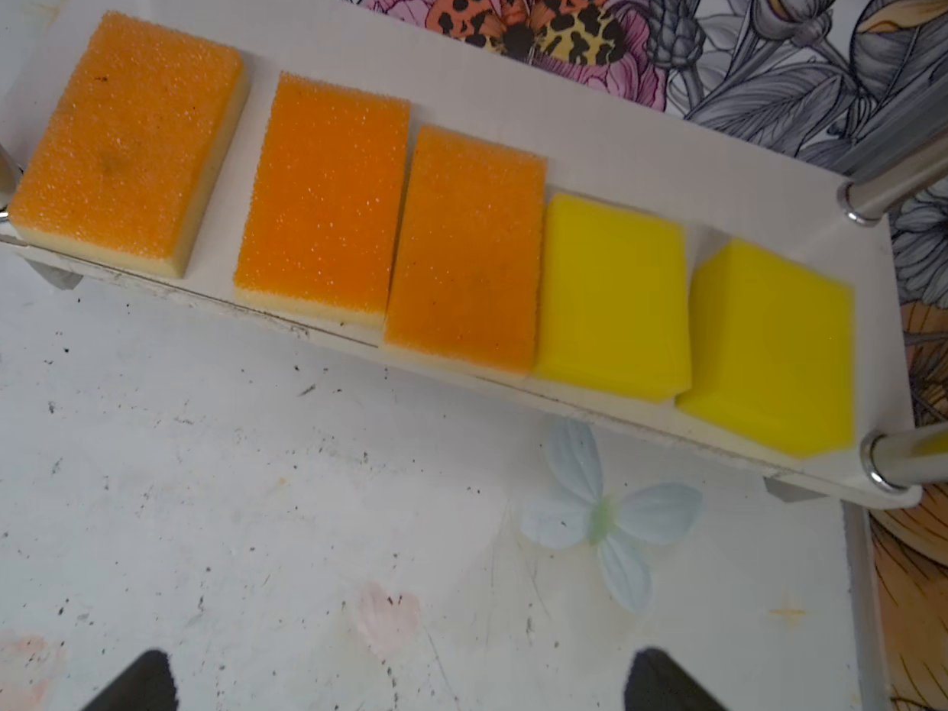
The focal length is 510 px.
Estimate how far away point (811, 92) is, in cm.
40.3
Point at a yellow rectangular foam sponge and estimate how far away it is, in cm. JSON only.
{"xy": [111, 197], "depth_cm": 22.3}
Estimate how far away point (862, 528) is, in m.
0.34
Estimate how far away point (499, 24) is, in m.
0.40
